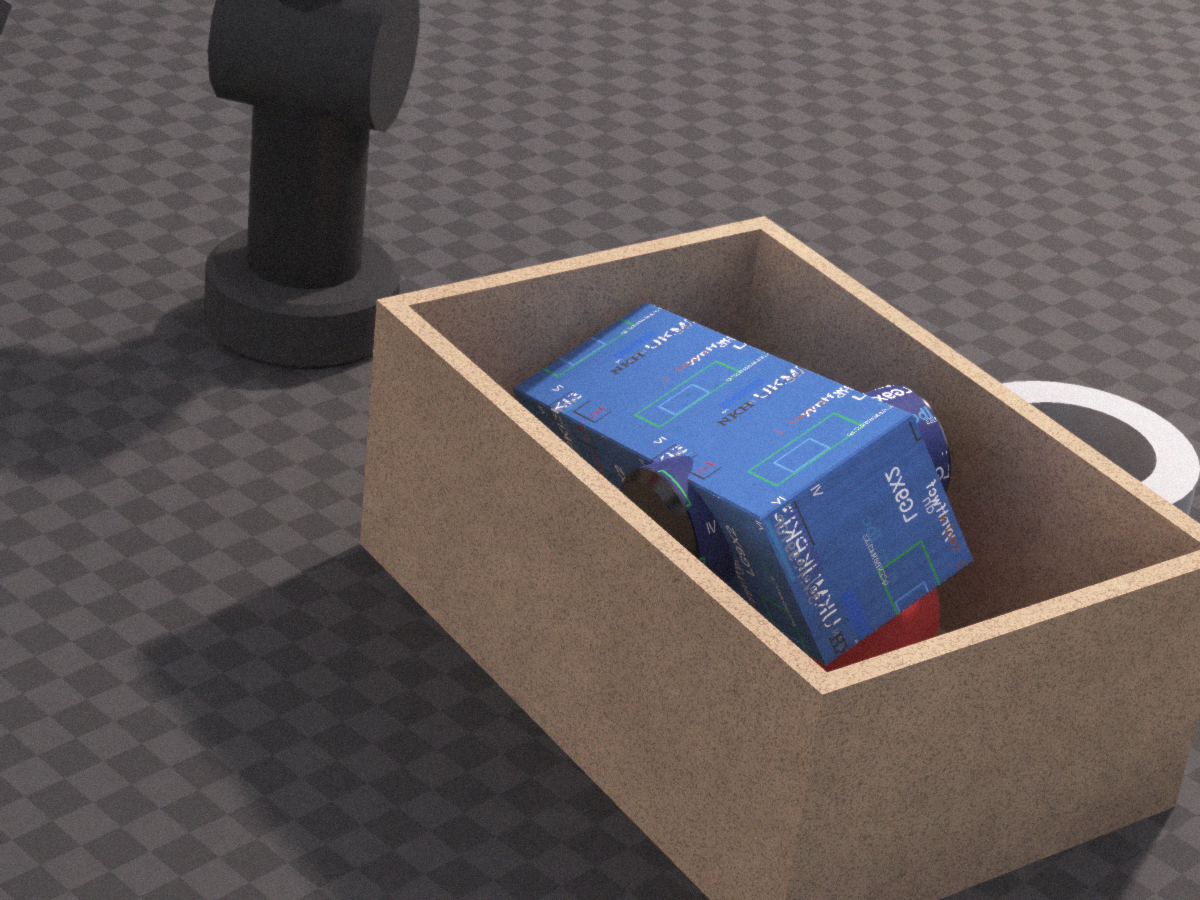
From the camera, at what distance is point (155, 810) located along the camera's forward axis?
1015mm

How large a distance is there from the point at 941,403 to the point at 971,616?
0.300 feet

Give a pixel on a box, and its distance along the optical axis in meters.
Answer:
[766, 469], 1.021 meters

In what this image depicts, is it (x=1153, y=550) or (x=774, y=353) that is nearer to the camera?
(x=1153, y=550)

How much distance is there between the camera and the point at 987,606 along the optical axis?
3.731 feet

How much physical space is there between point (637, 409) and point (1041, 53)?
0.730m

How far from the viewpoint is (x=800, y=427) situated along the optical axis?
1.038 metres

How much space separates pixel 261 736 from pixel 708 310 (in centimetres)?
29.6

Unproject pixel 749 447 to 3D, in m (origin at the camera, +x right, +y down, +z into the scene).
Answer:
(0.057, -0.001, 1.041)

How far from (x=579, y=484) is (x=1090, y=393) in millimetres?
343

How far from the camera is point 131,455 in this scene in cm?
122.4

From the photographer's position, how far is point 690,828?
100.5 centimetres

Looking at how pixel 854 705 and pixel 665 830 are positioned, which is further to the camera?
pixel 665 830

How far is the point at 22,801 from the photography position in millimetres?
1012

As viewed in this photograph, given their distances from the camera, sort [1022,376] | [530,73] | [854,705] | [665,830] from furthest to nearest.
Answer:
1. [530,73]
2. [1022,376]
3. [665,830]
4. [854,705]

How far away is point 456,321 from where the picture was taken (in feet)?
3.733

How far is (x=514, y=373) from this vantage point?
3.842 feet

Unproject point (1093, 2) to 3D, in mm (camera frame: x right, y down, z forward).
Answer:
(331, -300, 1830)
